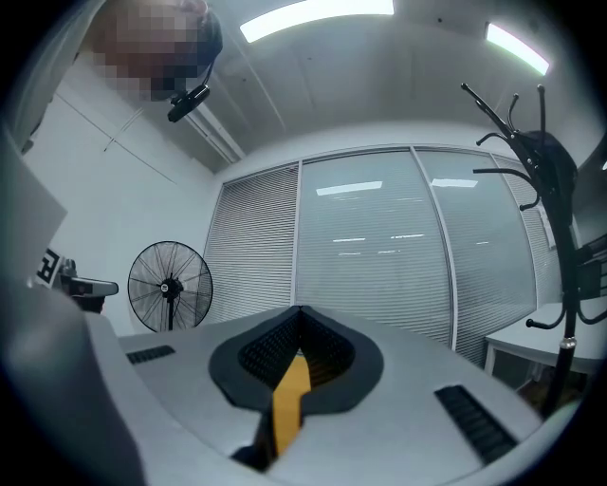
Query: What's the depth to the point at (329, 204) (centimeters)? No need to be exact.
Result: 112 centimeters
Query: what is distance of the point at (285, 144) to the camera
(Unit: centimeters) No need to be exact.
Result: 155 centimeters
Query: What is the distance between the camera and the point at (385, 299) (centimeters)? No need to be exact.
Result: 79 centimeters
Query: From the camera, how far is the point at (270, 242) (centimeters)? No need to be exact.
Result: 119 centimeters
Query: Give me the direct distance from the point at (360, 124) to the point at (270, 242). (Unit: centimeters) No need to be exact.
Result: 165 centimeters
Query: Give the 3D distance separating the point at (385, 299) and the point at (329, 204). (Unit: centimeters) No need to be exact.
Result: 80 centimeters
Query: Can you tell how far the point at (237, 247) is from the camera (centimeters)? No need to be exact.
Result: 130 centimeters
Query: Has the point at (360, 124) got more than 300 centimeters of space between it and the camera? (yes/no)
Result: No
